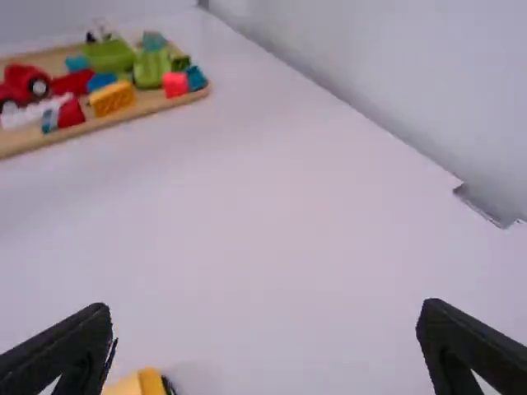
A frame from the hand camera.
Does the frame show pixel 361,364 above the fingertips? No.
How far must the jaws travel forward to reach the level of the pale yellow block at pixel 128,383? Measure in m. The pale yellow block at pixel 128,383: 0.060 m.
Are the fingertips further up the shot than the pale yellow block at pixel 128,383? Yes.
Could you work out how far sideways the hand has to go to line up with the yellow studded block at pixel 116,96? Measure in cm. It comes to 20.8 cm to the left.
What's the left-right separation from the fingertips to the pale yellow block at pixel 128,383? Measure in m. About 0.086 m to the left.
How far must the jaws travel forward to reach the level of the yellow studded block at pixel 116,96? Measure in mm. 394 mm or so.
